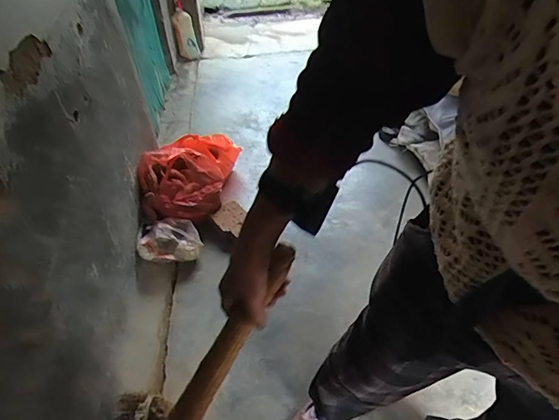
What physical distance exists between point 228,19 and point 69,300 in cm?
224.7

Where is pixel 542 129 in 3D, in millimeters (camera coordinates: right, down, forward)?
(116, -36, 184)

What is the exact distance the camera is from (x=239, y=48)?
7.551 feet

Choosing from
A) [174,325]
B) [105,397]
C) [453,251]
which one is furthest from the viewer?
[174,325]

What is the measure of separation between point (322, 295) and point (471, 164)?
3.492 ft

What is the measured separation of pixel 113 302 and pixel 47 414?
34.0 cm

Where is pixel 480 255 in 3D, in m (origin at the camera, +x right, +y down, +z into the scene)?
(0.157, 0.036, 0.328)

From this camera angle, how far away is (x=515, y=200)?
21.9 centimetres

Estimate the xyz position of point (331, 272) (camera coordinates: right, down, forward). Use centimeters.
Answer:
(16.8, 20.0, 134.1)

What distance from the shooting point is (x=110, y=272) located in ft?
3.41

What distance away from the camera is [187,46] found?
2148mm

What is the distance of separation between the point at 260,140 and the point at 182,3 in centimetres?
89.1

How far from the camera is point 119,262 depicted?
3.620 feet

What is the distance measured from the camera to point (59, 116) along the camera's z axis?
829 mm

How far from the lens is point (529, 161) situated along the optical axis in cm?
19.9

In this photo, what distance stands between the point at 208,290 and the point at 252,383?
31.2 cm

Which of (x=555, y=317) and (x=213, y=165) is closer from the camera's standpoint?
(x=555, y=317)

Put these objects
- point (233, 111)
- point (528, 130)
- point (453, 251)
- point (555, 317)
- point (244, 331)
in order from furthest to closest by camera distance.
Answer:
point (233, 111) → point (244, 331) → point (453, 251) → point (555, 317) → point (528, 130)

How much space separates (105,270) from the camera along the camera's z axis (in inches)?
39.70

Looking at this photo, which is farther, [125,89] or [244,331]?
[125,89]

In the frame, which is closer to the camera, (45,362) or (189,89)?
(45,362)

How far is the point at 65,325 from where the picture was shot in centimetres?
79.8

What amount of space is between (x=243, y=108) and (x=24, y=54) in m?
1.27
